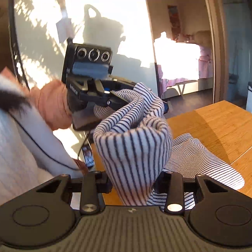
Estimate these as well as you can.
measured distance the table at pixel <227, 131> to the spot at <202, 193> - 0.392m.
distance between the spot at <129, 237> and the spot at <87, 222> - 0.018m.
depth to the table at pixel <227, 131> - 0.350m.
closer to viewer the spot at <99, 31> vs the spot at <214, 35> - The spot at <99, 31>.
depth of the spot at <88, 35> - 0.605m.
